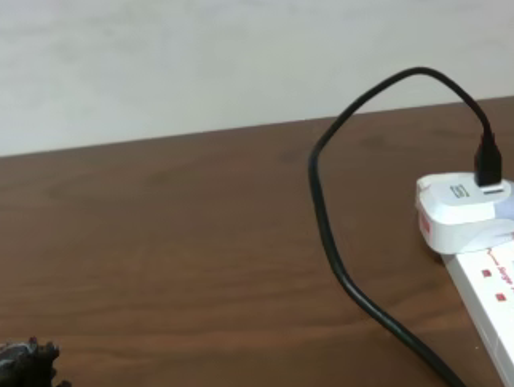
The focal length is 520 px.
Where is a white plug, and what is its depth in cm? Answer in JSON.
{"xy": [473, 216], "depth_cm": 33.6}
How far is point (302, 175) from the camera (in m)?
0.507
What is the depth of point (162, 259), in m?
0.418
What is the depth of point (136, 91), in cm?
59.0
